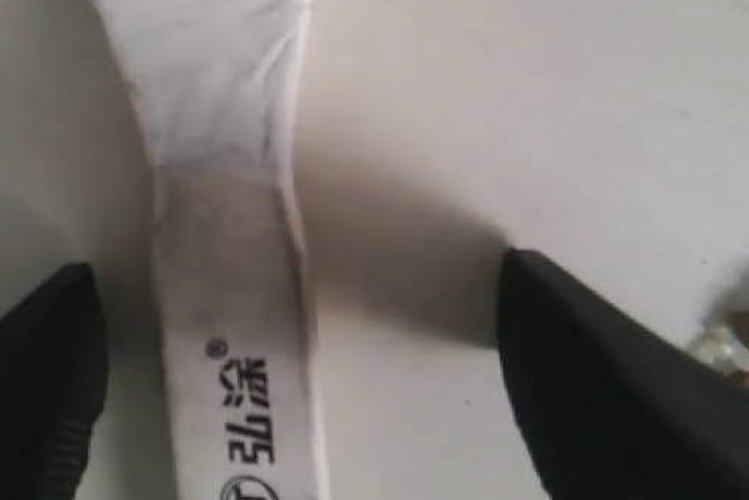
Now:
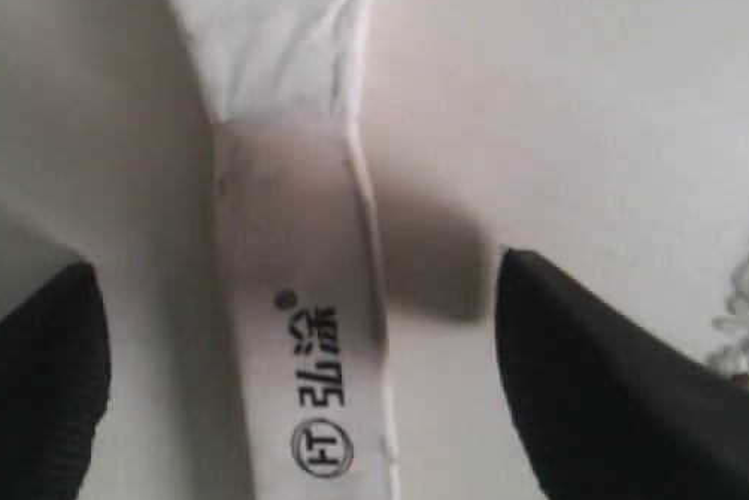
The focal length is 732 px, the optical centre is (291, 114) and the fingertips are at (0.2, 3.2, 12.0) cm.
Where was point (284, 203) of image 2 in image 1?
[217, 249]
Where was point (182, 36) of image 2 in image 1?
[125, 84]
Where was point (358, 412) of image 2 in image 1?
[288, 471]
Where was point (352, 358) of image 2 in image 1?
[282, 414]
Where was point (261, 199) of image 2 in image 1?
[195, 243]
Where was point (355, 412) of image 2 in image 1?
[285, 471]
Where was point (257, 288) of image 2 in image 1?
[189, 334]
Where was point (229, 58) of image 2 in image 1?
[167, 107]
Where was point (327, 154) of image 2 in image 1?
[259, 202]
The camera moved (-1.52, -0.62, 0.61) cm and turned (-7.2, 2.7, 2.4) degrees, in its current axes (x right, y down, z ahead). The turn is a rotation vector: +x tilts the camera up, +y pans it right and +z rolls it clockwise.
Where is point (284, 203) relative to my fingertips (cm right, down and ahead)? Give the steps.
Same point in image 1: (217, 249)
Lens distortion: small
Without the rotation = (217, 249) rotated by (7.2, -2.7, -2.4) degrees = (187, 160)
Parallax in x = 187 - 284 = -97 px
Pixels from centre = 187 - 291 = -104 px
Depth = (focal length × move right - pixels from centre × move ahead) / parallax = (732 × (-1.52) - (-104) × 0.61) / (-97) = (-1112.64 - (-63.44)) / (-97) = -1049.2 / (-97) = 10.8 cm
Right of the camera = (x - centre x) × depth / focal length = (284 - 291) × 10.8 / 732 = -0.1 cm
Down from the camera = (y - centre y) × depth / focal length = (203 - 114) × 10.8 / 732 = 1.3 cm
Offset = (right, down, depth) - fingertips = (-0.1, 1.3, 10.8) - (0.2, 3.2, 12.0) = (-0.3, -1.9, -1.2) cm
Is that point where the fingertips would close? no
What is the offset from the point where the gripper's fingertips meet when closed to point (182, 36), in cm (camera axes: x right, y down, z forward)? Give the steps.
Same point in image 1: (125, 84)
Lens distortion: small
Without the rotation = (125, 84) rotated by (7.2, -2.7, -2.4) degrees = (83, -2)
Parallax in x = 83 - 182 = -99 px
Pixels from centre = 83 - 291 = -208 px
Depth = (focal length × move right - pixels from centre × move ahead) / parallax = (732 × (-1.52) - (-208) × 0.61) / (-99) = (-1112.64 - (-126.88)) / (-99) = -985.76 / (-99) = 10.0 cm
Right of the camera = (x - centre x) × depth / focal length = (182 - 291) × 10.0 / 732 = -1.5 cm
Down from the camera = (y - centre y) × depth / focal length = (36 - 114) × 10.0 / 732 = -1.1 cm
Offset = (right, down, depth) - fingertips = (-1.5, -1.1, 10.0) - (0.2, 3.2, 12.0) = (-1.7, -4.3, -2.0) cm
Is that point where the fingertips would close? no
